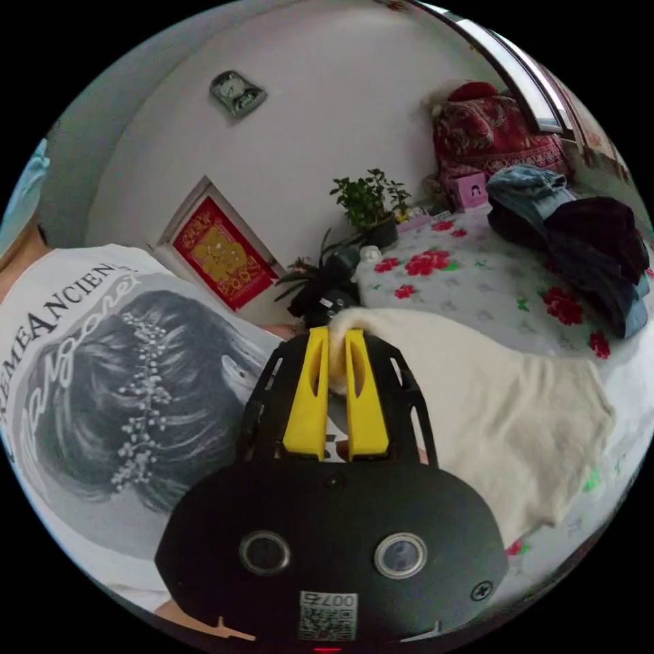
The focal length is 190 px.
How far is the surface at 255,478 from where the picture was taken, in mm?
Roughly 45 millimetres.
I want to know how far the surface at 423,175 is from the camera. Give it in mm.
Roughly 1131 millimetres.
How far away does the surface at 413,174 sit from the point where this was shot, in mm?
Roughly 1144 millimetres.
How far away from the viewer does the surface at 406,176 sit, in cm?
Roughly 117.4 centimetres.
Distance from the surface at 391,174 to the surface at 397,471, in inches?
Roughly 72.0 inches.
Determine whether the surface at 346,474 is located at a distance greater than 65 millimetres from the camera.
No.
